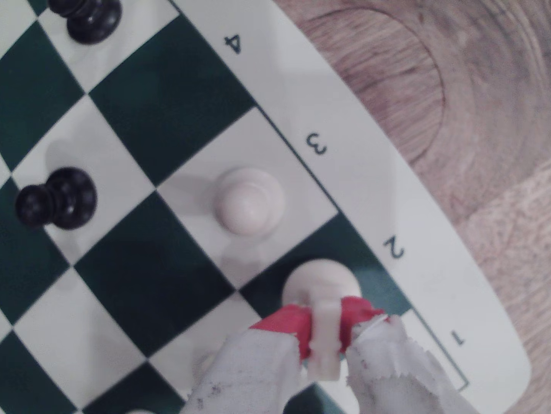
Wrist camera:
Question: How far back from the lens is pixel column 242, row 300? A rough figure will do. Say it as you would aloud.
Answer: thirteen centimetres

Question: What's the camera depth reading for pixel column 489, row 270? A rough figure will do. Say it as you would aloud.
Answer: thirteen centimetres

Question: So is pixel column 465, row 275 further from the camera than 7 centimetres, would you say?
Answer: yes

Question: At what distance from the camera does pixel column 513, row 40 appear? A rough figure will do. Say it as you would aloud.
Answer: thirteen centimetres

Question: Measure the straight-line distance from pixel column 38, row 260 to pixel column 185, row 206. A rough figure will do. Say it as you would aloud.
Answer: five centimetres

Question: what is distance of pixel column 185, row 206 to the camera
A rough figure will do. Say it as you would aloud.
Answer: thirteen centimetres

Question: How far off is pixel column 38, row 260 from whoever took this picture? A rough figure will do. Say it as you would aloud.
Answer: thirteen centimetres

